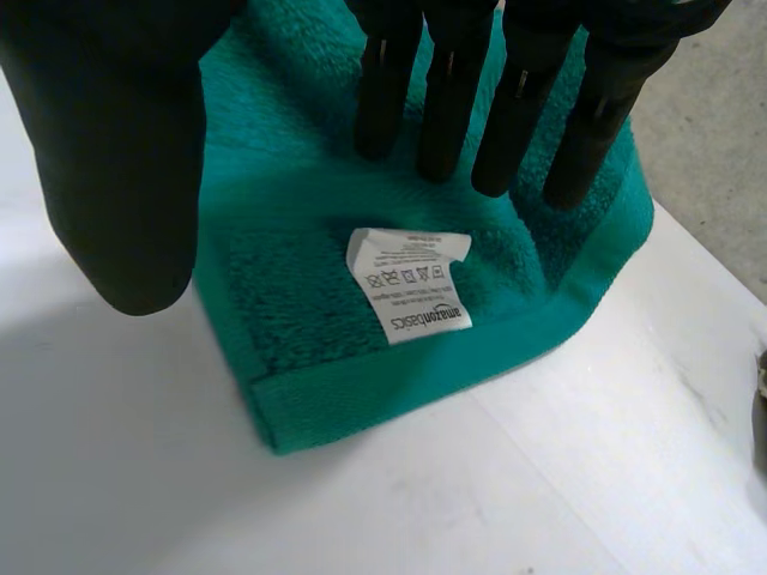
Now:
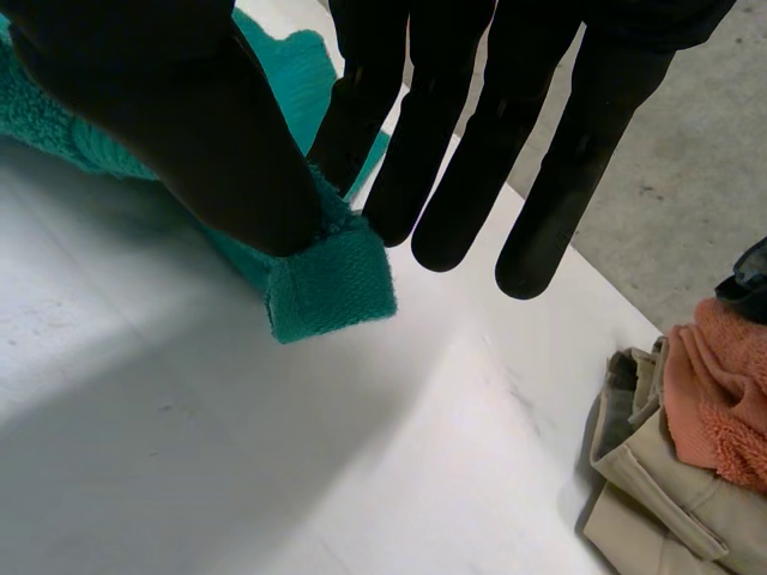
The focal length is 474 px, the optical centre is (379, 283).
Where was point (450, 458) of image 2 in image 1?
[648, 440]
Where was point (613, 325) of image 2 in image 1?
[749, 321]
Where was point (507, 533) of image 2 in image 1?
[712, 518]
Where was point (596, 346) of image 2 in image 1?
[741, 341]
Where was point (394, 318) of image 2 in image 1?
hidden
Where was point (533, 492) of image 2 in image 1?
[724, 481]
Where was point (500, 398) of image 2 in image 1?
[674, 386]
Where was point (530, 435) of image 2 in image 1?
[707, 425]
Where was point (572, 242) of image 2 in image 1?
[694, 234]
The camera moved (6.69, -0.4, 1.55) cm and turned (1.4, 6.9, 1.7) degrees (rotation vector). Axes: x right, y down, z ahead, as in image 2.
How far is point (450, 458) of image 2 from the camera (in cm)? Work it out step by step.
Same point in image 1: (648, 440)
Lens distortion: small
Corrected for the turn = (648, 440) rotated by (-1.4, -6.9, -1.7) degrees = (583, 437)
Disparity in x = 583 - 450 = 133 px
Pixels from centre = 583 - 379 = 204 px
Depth = (focal length * move right - pixels from centre * move ahead) / disparity = (474 * 6.69 - 204 * 1.55) / 133 = (3171.06 - 316.2) / 133 = 2854.86 / 133 = 21.5 cm
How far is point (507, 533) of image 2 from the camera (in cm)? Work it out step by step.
Same point in image 1: (712, 518)
Lens distortion: small
Corrected for the turn = (712, 518) rotated by (-1.4, -6.9, -1.7) degrees = (643, 506)
Disparity in x = 643 - 507 = 136 px
Pixels from centre = 643 - 379 = 264 px
Depth = (focal length * move right - pixels from centre * move ahead) / disparity = (474 * 6.69 - 264 * 1.55) / 136 = (3171.06 - 409.2) / 136 = 2761.86 / 136 = 20.3 cm
